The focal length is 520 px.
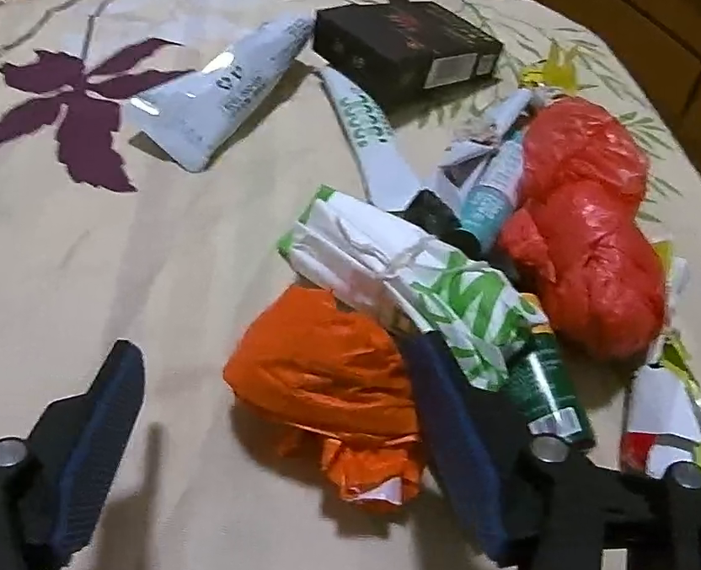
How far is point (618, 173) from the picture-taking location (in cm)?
15.2

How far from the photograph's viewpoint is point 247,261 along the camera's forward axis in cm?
17.3

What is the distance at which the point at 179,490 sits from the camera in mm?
126

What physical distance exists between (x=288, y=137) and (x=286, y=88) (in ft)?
0.125

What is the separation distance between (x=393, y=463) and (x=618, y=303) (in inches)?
3.07

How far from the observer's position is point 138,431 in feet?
0.438

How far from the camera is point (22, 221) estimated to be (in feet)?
0.557

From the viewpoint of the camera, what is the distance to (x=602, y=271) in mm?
140

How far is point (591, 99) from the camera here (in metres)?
0.255

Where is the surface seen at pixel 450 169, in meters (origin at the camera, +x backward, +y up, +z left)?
(-0.180, 0.040, -0.036)

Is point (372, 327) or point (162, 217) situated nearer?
point (372, 327)

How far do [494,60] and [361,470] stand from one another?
0.226m

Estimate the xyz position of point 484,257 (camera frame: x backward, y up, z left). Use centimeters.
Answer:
(-16.4, 0.8, -4.3)

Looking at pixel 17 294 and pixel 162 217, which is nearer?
pixel 17 294

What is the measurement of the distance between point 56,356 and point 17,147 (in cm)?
11.5

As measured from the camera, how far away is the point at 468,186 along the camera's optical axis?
0.627ft

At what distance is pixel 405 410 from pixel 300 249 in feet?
0.222

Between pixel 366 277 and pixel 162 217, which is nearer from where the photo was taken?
pixel 366 277

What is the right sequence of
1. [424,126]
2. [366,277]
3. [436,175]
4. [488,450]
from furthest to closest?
1. [424,126]
2. [436,175]
3. [366,277]
4. [488,450]

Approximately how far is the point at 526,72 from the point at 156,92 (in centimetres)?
19.1

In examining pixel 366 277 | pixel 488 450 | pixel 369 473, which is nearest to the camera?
pixel 488 450

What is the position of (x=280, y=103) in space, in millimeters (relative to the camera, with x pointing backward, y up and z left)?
(-228, 84, 32)

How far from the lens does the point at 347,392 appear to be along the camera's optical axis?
0.118 meters
